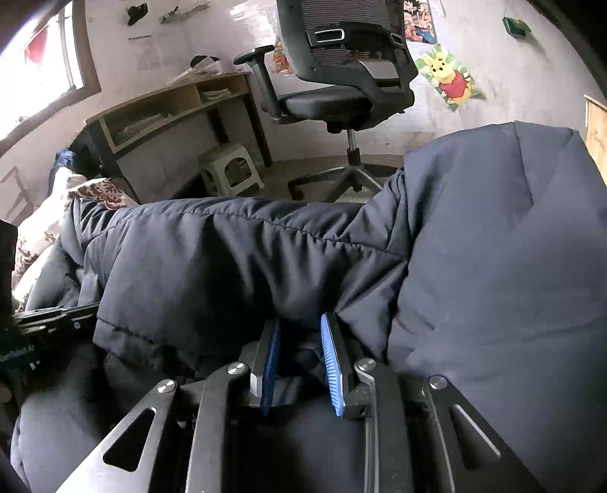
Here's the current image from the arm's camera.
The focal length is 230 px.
What's the straight distance from the black office chair near (340,87) over to the small stool near (230,170)? Answer in a sentence. -> The distance separating the black office chair near (340,87) and the small stool near (230,170) is roughly 81.1 centimetres.
What's the straight distance from the wooden desk near (167,109) over to the spot at (130,172)? Answer in a sentence. -> The distance separating the wooden desk near (167,109) and the spot at (130,172) is roughly 39.5 centimetres.
What's the straight distance from the spot at (178,143) over to the spot at (450,104)? Answer in a sentence. -> The distance separating the spot at (178,143) and the spot at (450,104) is roughly 163.8 centimetres.
What's the straight distance from the spot at (241,107) over to the spot at (445,95)? Answer in a sentence. -> The distance separating the spot at (241,107) and the spot at (445,95) is roughly 128.6 centimetres.
What's the straight distance from the spot at (134,142) over to the spot at (220,96)? Answer in a sentence. -> The distance separating the spot at (134,142) and the spot at (220,96) is roughly 59.8 centimetres.
what is the distance from camera to the spot at (220,96) minus the distance to the wooden desk near (167,109)
Answer in a sentence. -> The spot at (220,96) is farther from the camera than the wooden desk near (167,109) by 25.2 centimetres.
Nearer to camera: the small stool near (230,170), or the black office chair near (340,87)? Answer in a sentence. -> In the comparison between the small stool near (230,170) and the black office chair near (340,87), the closer to the camera is the black office chair.
The spot at (178,143) or the spot at (130,172), farther from camera? Answer in a sentence. -> Between the spot at (178,143) and the spot at (130,172), the more distant from the lens is the spot at (178,143).
